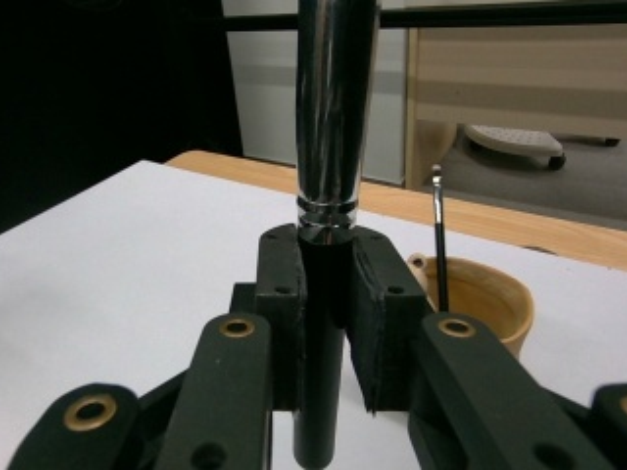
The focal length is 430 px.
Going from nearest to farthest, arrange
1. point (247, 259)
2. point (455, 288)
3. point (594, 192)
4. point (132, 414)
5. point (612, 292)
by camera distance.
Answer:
point (132, 414) < point (455, 288) < point (612, 292) < point (247, 259) < point (594, 192)

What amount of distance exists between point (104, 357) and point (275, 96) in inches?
59.93

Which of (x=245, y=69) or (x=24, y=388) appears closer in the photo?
(x=24, y=388)

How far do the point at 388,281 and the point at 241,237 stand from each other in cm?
38.5

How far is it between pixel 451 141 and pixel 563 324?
183.5 centimetres

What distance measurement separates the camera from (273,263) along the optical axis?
0.253ft

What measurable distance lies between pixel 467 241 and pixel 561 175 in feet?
5.153

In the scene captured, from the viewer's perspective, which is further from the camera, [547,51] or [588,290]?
[547,51]

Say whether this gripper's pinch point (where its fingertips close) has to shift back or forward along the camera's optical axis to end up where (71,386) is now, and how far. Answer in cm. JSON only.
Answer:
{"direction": "forward", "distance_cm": 18.7}

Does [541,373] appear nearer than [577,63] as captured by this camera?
Yes

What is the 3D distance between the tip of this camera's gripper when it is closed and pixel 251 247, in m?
0.324

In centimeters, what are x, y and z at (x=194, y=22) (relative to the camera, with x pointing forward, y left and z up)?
(138.2, 39.5, 70.7)

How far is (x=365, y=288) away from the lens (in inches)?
3.01

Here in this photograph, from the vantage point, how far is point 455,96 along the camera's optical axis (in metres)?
1.405

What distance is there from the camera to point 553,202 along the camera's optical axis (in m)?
1.581

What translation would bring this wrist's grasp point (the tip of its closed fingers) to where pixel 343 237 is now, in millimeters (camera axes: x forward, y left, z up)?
(-31, -5, 6)

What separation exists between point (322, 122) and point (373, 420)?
0.241 metres

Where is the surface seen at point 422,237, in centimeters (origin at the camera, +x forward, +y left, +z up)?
(42.2, -10.5, -0.3)

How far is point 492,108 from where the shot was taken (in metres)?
1.369

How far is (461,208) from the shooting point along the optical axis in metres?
0.495

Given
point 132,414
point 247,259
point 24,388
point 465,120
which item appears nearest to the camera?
point 132,414

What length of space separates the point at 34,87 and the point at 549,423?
1295mm

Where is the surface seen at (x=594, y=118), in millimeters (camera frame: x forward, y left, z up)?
(1246, -787, 328)

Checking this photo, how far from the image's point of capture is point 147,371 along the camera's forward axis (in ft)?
1.011

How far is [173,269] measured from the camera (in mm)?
411

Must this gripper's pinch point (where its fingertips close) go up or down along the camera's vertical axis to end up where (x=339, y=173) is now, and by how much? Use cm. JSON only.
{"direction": "up", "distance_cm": 1.7}

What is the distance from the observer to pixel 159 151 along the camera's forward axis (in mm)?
1457
